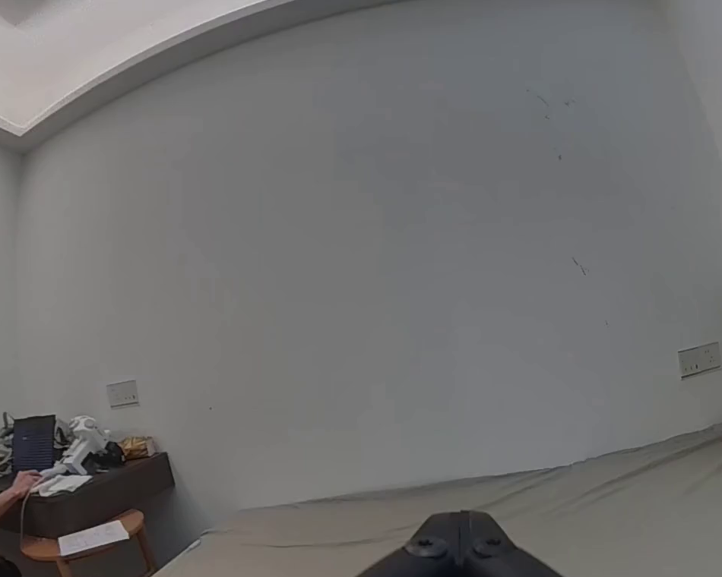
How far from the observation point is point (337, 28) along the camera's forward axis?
1584 millimetres

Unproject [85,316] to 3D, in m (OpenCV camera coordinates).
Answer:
(-1.231, 0.091, 1.698)

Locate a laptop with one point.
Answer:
(32,440)

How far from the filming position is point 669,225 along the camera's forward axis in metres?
1.223

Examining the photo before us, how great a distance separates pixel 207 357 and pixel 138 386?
1.212 feet

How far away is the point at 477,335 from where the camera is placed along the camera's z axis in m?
1.333

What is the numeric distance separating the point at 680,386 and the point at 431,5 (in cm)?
174.4

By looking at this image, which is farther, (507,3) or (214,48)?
(214,48)

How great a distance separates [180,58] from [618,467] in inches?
90.68

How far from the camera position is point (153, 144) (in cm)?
170.6

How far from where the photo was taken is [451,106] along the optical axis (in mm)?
1443

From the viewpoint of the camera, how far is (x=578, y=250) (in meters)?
1.290

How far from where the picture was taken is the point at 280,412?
1.455 metres

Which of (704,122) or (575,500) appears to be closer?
(575,500)

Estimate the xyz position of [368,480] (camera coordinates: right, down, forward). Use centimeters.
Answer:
(0.5, 64.4, 136.1)

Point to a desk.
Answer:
[86, 493]

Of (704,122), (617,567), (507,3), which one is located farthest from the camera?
(507,3)

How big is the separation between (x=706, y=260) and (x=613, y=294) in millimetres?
401

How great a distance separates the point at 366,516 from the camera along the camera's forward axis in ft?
3.855
